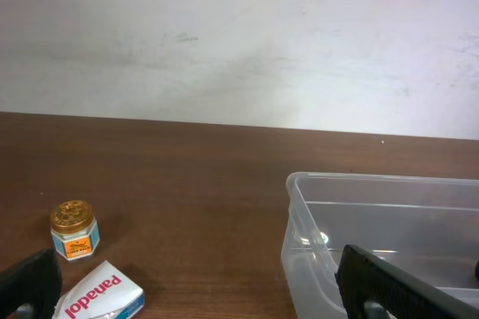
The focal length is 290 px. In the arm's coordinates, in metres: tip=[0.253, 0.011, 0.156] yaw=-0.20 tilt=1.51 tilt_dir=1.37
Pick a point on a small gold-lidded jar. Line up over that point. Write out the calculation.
Small gold-lidded jar: pixel (72, 218)
Going straight down, the gripper lands: below the image
Offset right in the image: about -0.117 m
Offset up in the image: about 0.145 m
Image right, in the arm's axes = (cos(yaw), sin(yaw)) = (cos(-0.20), sin(-0.20)) = (0.980, -0.199)
Image up, in the arm's axes = (-sin(yaw), cos(yaw)) = (0.199, 0.980)
Move = offset right * image right + offset up * image up = -0.117 * (0.980, -0.199) + 0.145 * (0.199, 0.980) = (-0.086, 0.165) m
New position = tip + move = (0.253, 0.011) + (-0.086, 0.165) = (0.167, 0.176) m
Distance to move = sqrt((-0.086)^2 + 0.165^2) = 0.186 m
Lined up already (within 0.02 m)? 0.186 >= 0.02, so no
